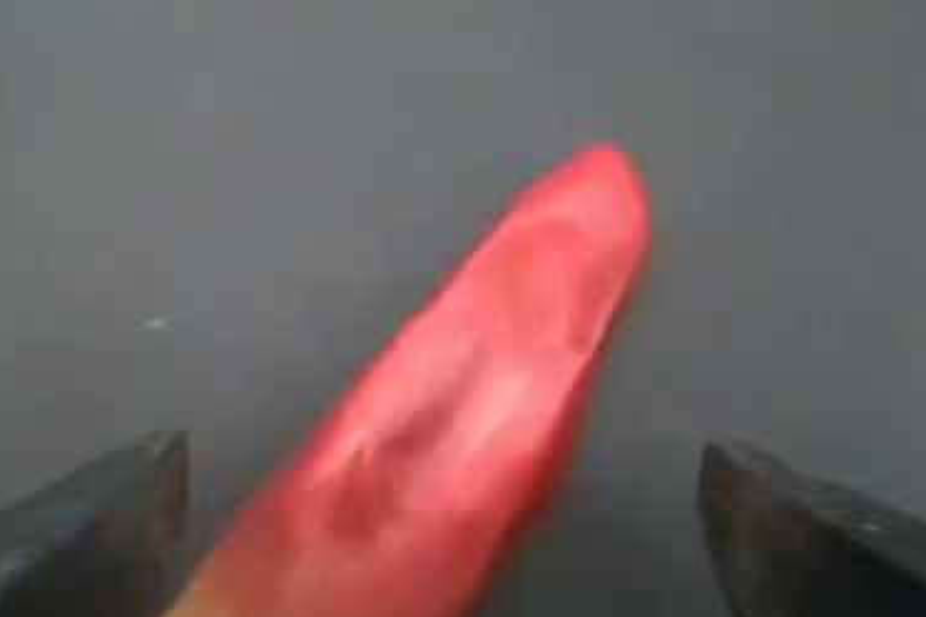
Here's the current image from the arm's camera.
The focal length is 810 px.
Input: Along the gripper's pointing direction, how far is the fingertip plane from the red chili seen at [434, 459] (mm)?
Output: 9
